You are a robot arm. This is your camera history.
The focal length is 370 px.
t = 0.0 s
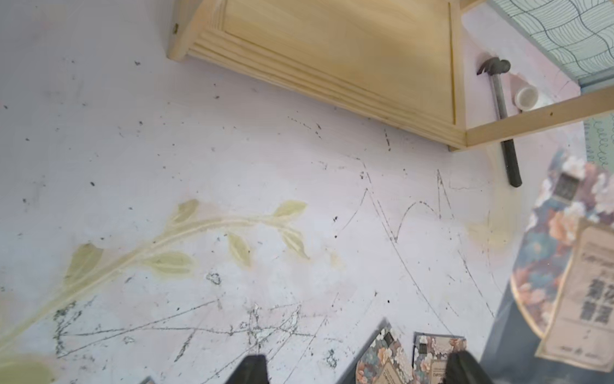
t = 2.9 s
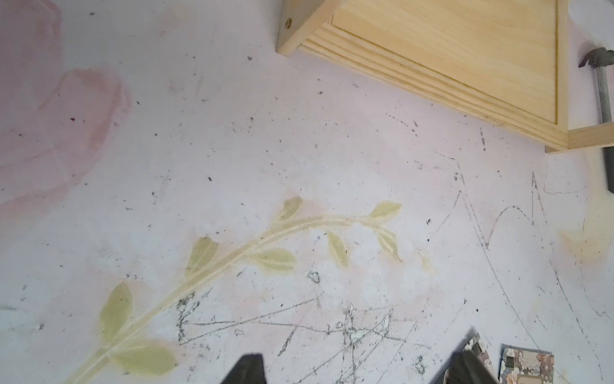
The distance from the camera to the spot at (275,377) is 23.1 cm.
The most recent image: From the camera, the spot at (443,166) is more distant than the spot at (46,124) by 10.3 cm.
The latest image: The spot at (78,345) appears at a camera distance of 19.4 cm.
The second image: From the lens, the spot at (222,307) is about 22.0 cm away.
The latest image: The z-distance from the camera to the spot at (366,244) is 26.0 cm.
